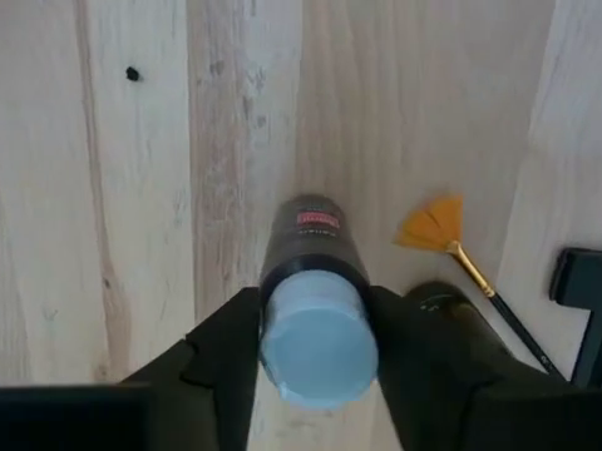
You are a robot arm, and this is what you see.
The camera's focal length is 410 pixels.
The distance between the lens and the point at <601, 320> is 206 mm.
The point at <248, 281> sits 204 mm from the camera.
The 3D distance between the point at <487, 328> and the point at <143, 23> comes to 196 mm.
